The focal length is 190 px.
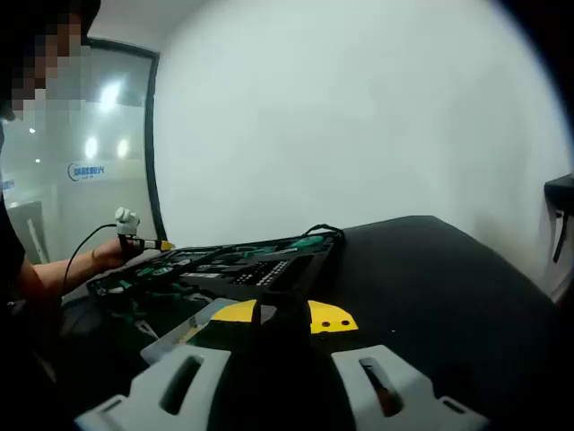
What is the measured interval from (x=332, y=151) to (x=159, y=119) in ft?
3.503

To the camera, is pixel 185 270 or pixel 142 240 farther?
pixel 142 240

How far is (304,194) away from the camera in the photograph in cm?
58.9

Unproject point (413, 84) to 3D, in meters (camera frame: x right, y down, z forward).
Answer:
(0.383, -0.397, 0.373)

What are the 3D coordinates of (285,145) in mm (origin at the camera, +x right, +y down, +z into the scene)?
(-6, -227, 587)

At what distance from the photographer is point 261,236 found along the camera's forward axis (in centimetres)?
68.1

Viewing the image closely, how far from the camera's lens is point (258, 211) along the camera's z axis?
0.668m

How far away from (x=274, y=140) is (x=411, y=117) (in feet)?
1.458

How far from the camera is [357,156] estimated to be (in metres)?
0.502

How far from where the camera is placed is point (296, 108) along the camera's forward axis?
1.797 feet

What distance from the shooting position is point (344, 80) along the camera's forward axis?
0.464 m

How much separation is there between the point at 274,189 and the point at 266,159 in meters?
0.106

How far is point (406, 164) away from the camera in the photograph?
446 mm

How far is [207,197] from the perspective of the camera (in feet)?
2.505

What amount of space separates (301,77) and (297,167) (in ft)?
1.058

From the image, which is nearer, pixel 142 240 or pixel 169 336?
pixel 169 336

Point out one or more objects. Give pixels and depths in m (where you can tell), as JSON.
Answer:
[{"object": "yellow plate", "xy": [327, 316], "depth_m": 0.091}, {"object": "black table", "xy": [447, 287]}]

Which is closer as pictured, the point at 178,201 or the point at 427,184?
the point at 427,184
